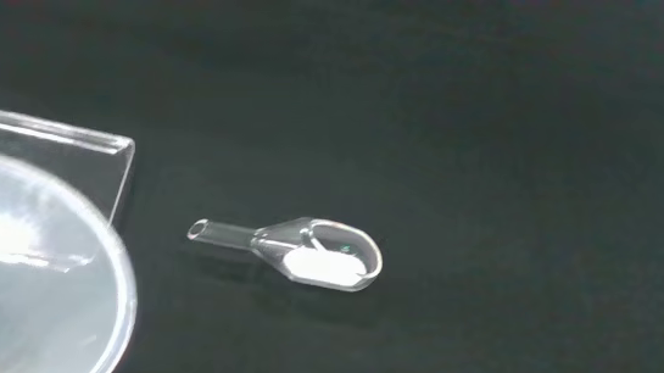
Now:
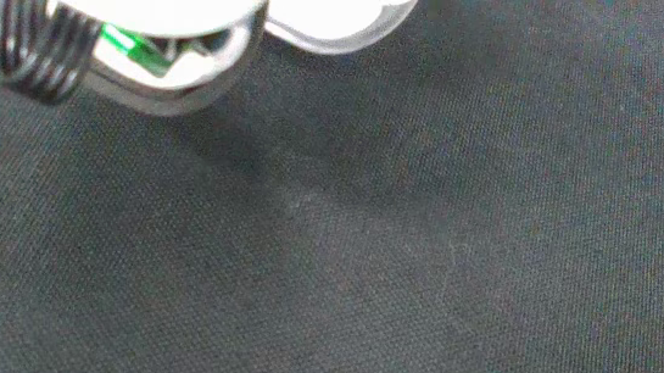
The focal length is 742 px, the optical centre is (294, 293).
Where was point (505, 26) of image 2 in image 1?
[409, 259]
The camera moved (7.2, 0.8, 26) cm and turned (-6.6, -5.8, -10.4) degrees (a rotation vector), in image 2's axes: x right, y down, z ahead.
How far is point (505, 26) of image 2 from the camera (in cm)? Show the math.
In image 1: (409, 259)
Lens distortion: small
Without the rotation = (409, 259) rotated by (6.6, 5.8, 10.4) degrees = (501, 200)
Disparity in y = 200 − 26 = 174 px
Pixels from centre = 200 − 293 = -93 px
Depth = (focal length × move down − pixels from centre × move ahead) / disparity = (742 × 0.8 − (-93) × 26) / 174 = (593.6 − (-2418)) / 174 = 3011.6 / 174 = 17.3 cm
